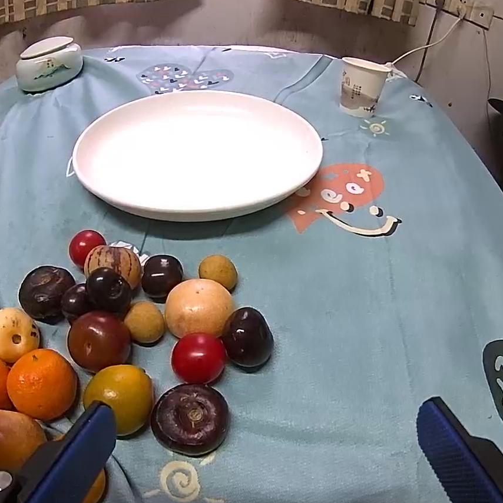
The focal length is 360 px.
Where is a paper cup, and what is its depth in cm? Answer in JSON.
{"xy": [362, 77], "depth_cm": 42.9}
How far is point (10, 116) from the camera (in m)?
0.410
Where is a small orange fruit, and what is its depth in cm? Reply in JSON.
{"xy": [42, 380], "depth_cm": 17.1}
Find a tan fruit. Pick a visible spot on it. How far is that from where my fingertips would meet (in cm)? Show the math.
Where the fingertips would meet: pixel (271, 398), depth ≈ 12.9 cm
Tan fruit: pixel (199, 303), depth ≈ 22.3 cm
Forward = object depth - fingertip depth = 22.3 - 12.9 = 9.4 cm
Right of the fingertips ≈ -4.4 cm
Down from the fingertips ≈ -3.4 cm
Straight-line distance = sqrt(forward^2 + right^2 + down^2) = sqrt(9.4^2 + (-4.4)^2 + (-3.4)^2) = 10.9 cm
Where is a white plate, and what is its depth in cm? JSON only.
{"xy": [185, 157], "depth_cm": 35.9}
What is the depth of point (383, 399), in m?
0.219
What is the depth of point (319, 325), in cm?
25.2
